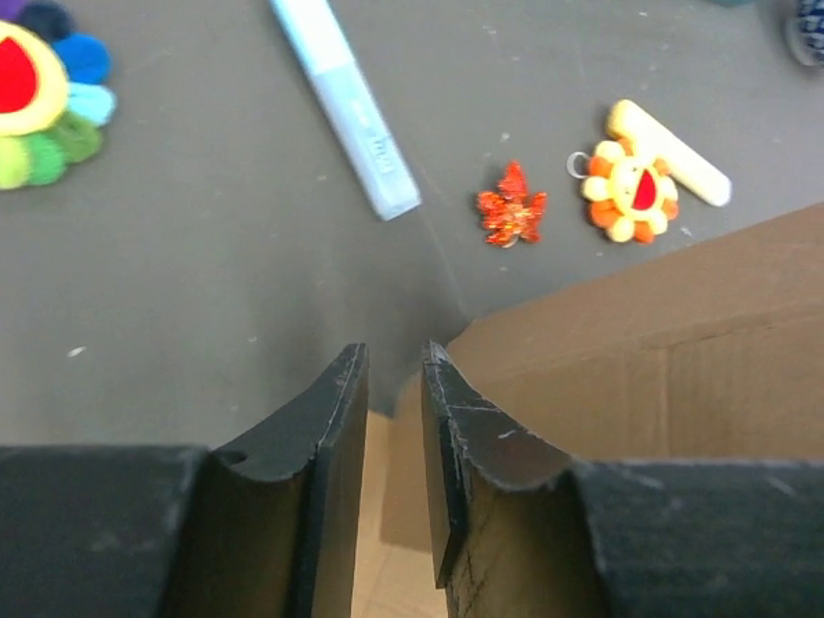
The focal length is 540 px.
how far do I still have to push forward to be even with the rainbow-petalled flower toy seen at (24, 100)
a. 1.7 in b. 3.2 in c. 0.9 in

b.

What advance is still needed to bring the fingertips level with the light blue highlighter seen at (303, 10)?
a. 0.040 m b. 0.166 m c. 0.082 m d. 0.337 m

b.

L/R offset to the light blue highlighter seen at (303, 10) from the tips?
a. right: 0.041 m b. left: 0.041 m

b.

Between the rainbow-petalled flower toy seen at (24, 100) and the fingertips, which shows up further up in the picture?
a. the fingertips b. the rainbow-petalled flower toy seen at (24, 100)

b.

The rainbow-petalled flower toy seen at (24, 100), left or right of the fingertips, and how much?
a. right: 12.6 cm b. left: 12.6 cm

b.

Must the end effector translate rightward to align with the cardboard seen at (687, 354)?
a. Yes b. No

a.

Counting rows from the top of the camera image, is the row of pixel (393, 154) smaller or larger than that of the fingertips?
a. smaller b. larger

a.

